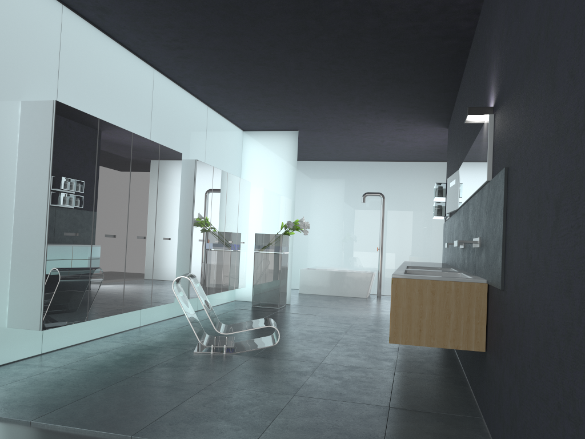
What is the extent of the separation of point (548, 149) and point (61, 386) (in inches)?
160

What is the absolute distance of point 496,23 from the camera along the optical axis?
4.08 meters

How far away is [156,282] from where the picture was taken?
6.94 metres

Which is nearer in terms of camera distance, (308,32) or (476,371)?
(476,371)

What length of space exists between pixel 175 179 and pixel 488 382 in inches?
201

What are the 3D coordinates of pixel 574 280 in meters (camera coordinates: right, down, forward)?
(1.04, 0.19, 1.86)

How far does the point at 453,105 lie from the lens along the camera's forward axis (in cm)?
863

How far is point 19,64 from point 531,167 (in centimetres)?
470

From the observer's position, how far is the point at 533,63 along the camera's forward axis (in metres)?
2.69

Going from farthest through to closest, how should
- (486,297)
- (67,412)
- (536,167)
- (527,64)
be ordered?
(486,297) → (67,412) → (527,64) → (536,167)

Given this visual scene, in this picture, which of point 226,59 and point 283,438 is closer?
point 283,438

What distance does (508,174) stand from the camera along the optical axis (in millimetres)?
3283

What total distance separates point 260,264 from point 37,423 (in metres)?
6.93

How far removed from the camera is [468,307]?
3.96m

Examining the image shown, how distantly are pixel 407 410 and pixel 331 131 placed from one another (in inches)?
305

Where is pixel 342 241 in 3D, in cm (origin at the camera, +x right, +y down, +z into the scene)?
(143, 31, 1454)

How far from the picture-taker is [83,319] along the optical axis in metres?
5.42

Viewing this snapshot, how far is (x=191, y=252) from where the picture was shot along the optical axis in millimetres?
7998

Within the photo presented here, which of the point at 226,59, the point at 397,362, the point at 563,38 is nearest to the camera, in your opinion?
the point at 563,38

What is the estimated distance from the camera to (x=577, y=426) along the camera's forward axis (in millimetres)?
1763

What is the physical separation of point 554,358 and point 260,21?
4.85 meters

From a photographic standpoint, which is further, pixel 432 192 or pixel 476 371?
pixel 432 192

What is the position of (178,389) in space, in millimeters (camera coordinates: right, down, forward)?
(-979, 1365, 4351)
